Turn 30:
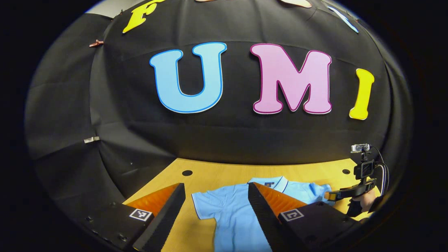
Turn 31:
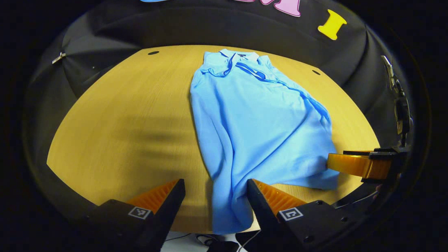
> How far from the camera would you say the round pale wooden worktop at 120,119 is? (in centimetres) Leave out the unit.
18.1
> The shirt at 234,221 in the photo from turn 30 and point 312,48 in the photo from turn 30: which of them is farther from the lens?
point 312,48 in the photo from turn 30
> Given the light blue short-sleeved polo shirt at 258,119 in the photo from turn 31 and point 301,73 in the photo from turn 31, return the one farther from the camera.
point 301,73 in the photo from turn 31
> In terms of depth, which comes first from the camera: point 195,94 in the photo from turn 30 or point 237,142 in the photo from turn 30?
point 195,94 in the photo from turn 30
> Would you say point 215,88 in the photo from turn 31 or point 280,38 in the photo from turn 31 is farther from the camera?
point 280,38 in the photo from turn 31
